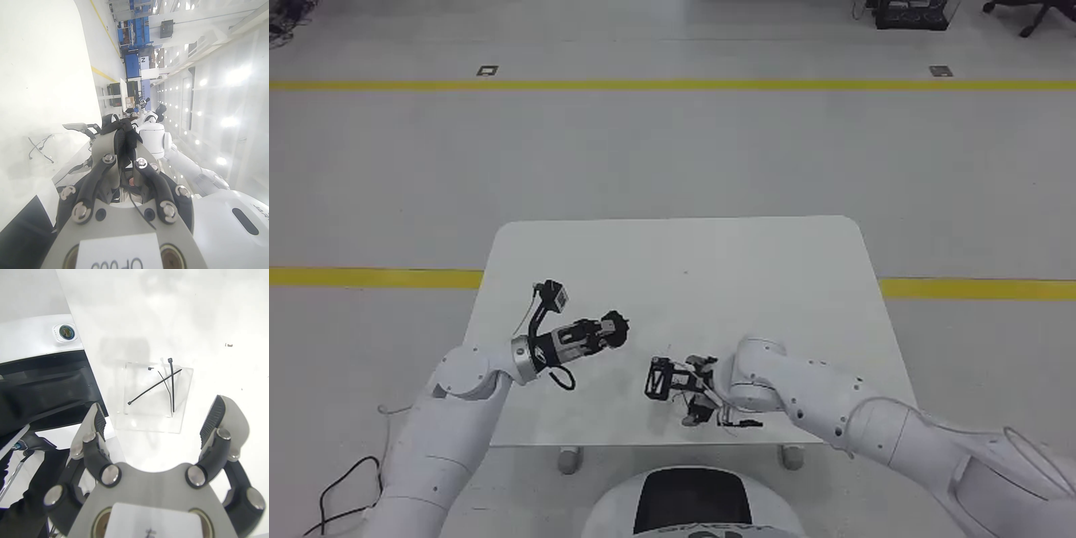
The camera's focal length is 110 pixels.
Let me know the depth of the spot at pixel (81, 460). (Unit: centimetres) No need to be exact. Leave out the unit.
=> 8
Compute the depth of the spot at pixel (27, 396) in camera coordinates. (Unit: centimetres) No need to be exact. Leave out the unit.
=> 51
What is the depth value of the spot at pixel (121, 467) in centimetres? No need to be exact. Leave out the unit.
=> 7
which one closer to camera, the spot at pixel (70, 433) or the spot at pixel (62, 343)?
=> spot at pixel (62, 343)
Measured from the camera, is the spot at pixel (212, 296) farther than the spot at pixel (244, 511)? Answer yes or no.
=> Yes.
